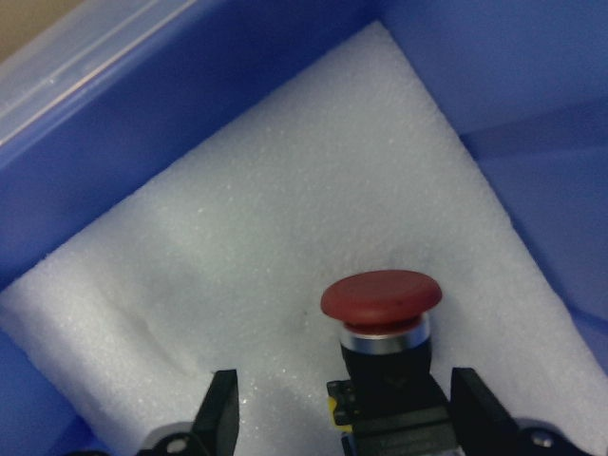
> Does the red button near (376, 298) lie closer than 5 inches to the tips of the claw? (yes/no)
yes
